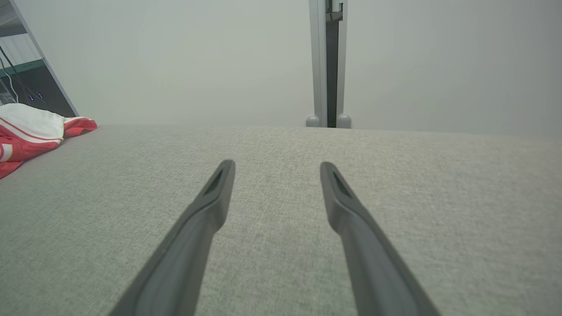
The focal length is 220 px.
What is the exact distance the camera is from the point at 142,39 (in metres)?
0.62

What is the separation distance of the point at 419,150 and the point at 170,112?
78.2 cm

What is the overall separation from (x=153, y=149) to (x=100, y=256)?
170 mm

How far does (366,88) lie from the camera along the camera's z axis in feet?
1.79

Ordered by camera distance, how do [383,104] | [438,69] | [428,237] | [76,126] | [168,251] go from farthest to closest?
[383,104], [438,69], [76,126], [428,237], [168,251]

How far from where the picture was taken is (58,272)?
0.434ft

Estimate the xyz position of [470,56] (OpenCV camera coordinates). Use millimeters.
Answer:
(404, -252, 443)

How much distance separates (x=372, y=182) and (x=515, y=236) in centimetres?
9.0

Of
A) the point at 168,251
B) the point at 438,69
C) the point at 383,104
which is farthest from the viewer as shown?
the point at 383,104

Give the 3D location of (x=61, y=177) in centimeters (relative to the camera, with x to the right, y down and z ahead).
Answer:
(-26.4, 0.5, 24.4)

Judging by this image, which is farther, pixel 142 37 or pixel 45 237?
pixel 142 37

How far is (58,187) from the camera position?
224mm

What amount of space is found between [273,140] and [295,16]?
0.40 metres

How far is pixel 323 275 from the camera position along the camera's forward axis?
4.49 inches

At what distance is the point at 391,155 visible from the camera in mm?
205

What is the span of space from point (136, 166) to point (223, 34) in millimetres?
481

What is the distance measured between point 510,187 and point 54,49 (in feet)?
4.04

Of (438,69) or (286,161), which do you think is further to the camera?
(438,69)

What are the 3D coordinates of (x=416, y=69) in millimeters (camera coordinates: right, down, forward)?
(311, -241, 489)

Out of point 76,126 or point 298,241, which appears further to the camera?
point 76,126

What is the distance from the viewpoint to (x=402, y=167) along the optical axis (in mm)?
187

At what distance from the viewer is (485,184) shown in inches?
6.23

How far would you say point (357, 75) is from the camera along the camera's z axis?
53.6 centimetres
